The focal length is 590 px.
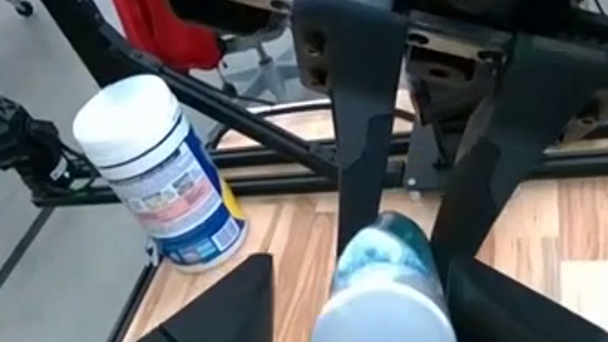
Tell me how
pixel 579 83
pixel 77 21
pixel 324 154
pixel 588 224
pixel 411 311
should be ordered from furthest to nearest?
pixel 324 154, pixel 77 21, pixel 588 224, pixel 579 83, pixel 411 311

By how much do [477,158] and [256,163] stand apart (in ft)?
2.09

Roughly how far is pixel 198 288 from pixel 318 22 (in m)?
0.56

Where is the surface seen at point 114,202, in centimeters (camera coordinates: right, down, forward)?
(-27.1, 4.5, 84.4)

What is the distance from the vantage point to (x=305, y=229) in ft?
2.23

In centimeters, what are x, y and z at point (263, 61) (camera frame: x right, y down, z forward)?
(-15.0, -40.9, 222.3)

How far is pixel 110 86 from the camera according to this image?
2.037ft

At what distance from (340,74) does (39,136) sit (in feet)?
2.59

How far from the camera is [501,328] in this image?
0.08 meters

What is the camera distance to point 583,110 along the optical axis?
0.15 meters

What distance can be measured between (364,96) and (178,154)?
463 millimetres

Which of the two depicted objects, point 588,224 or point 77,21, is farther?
point 77,21

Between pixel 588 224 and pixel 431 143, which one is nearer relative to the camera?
pixel 588 224

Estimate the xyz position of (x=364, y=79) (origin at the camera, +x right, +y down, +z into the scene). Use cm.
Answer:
(1.5, -2.3, 15.0)

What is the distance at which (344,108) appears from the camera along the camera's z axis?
0.15m

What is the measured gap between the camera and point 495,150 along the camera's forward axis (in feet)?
0.48

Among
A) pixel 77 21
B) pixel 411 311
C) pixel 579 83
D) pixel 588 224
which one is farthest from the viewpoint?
pixel 77 21

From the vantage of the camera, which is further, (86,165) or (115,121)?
(86,165)

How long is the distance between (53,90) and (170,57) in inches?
67.64

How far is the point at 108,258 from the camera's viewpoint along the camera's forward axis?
2181mm

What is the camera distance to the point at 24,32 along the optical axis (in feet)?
13.09

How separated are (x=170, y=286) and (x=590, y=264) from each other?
44.4cm

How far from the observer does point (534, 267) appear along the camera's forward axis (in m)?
0.54
